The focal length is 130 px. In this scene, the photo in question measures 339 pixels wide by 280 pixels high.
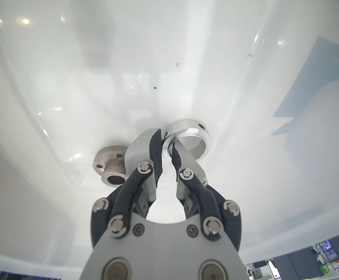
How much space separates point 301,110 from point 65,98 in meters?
0.224

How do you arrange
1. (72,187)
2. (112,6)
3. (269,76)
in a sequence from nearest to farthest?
1. (112,6)
2. (269,76)
3. (72,187)

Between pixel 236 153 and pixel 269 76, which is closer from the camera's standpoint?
pixel 269 76

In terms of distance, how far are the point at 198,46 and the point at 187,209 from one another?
10.9cm

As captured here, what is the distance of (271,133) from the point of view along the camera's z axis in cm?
14.0

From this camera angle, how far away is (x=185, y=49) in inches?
3.26

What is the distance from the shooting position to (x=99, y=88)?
0.095 meters

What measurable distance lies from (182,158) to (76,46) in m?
0.107

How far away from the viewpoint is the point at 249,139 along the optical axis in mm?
142

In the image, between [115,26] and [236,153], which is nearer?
[115,26]

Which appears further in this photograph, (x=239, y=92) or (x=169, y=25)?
(x=239, y=92)

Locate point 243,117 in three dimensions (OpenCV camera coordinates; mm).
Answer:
(77, -24, 122)

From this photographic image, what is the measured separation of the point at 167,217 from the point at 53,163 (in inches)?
9.66

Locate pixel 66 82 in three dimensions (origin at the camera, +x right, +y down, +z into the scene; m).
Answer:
(-0.073, -0.044, 0.090)

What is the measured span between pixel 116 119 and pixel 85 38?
59mm

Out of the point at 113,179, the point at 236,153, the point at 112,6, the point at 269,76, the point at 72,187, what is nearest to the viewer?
the point at 112,6

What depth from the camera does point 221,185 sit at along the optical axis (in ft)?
0.676

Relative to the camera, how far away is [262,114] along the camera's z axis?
121 millimetres

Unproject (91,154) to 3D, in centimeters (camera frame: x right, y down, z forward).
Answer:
(-8.2, 1.4, 13.8)

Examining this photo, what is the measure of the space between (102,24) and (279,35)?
11.8 centimetres

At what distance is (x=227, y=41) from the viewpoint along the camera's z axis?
0.265 feet

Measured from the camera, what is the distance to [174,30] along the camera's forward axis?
2.98 inches

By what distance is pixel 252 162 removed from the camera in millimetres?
173
